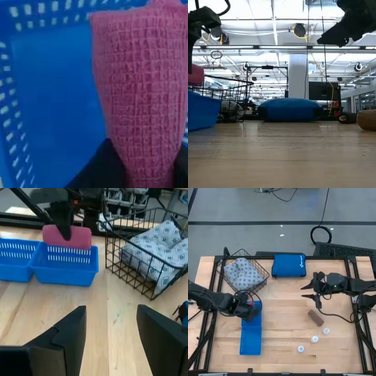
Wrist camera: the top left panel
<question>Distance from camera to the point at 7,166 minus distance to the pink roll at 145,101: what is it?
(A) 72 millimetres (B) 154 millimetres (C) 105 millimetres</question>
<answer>(A)</answer>
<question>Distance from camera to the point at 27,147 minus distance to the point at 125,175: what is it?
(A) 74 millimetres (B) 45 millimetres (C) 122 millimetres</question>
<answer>(C)</answer>
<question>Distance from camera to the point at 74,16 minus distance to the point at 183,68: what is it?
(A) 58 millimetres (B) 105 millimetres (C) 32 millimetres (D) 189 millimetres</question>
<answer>(B)</answer>
